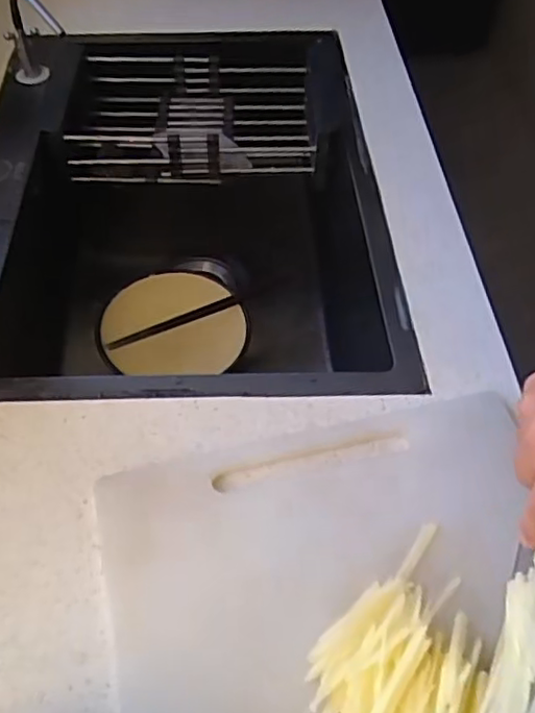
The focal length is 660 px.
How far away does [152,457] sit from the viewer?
1.687 feet

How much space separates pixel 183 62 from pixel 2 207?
14.78 inches

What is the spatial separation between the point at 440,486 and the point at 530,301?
1.52 metres

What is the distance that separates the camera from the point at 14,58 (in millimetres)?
832

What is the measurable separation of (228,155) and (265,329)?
9.45 inches

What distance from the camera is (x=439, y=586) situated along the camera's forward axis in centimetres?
45.8

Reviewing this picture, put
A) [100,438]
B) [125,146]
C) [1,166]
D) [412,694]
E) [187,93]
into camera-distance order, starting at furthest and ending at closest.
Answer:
[187,93] > [125,146] > [1,166] > [100,438] > [412,694]

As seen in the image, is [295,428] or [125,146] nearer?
[295,428]

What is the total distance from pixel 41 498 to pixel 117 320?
1.009ft

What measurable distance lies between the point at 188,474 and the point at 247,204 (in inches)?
19.23

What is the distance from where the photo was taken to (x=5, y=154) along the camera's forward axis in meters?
0.74

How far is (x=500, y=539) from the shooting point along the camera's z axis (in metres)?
0.47

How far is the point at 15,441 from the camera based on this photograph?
1.701 feet

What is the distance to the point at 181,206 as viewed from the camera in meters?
0.88

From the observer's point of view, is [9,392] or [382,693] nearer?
[382,693]

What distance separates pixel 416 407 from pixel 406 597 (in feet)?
0.53

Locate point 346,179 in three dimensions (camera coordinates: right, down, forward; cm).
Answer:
(10.3, -23.2, 84.7)

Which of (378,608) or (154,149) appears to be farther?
(154,149)

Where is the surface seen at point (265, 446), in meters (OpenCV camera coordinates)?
(-0.002, 0.068, 0.521)

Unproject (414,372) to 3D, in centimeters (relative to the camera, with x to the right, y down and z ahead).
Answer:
(12.5, 1.2, 57.4)

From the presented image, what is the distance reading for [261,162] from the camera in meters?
0.83

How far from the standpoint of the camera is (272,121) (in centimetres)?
92.4

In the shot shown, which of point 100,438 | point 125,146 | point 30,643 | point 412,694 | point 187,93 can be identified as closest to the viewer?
point 412,694
